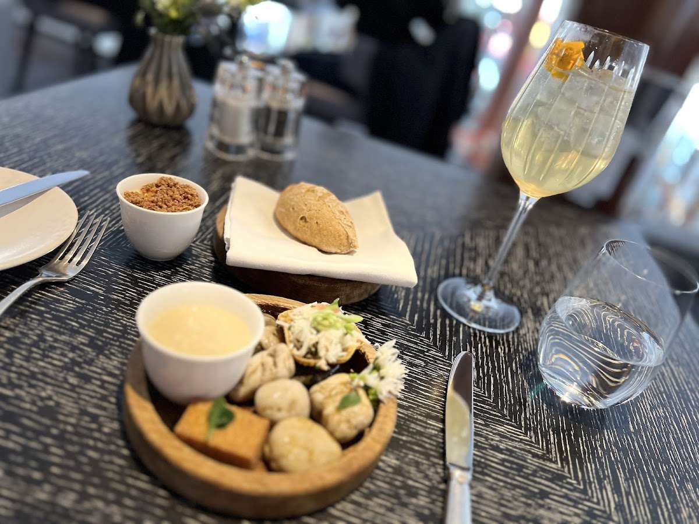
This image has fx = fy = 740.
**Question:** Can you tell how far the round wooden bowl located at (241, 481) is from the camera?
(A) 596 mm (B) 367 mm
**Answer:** (B) 367 mm

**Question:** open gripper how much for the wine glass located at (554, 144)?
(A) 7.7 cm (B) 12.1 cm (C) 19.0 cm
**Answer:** (A) 7.7 cm

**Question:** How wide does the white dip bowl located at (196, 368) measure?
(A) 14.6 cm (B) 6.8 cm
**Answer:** (B) 6.8 cm

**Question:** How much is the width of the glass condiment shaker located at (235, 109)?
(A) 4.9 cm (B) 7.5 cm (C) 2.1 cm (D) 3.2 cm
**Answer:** (A) 4.9 cm

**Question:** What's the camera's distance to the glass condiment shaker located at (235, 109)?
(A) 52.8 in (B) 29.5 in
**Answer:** (B) 29.5 in

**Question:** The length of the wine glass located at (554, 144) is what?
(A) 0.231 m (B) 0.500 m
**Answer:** (A) 0.231 m

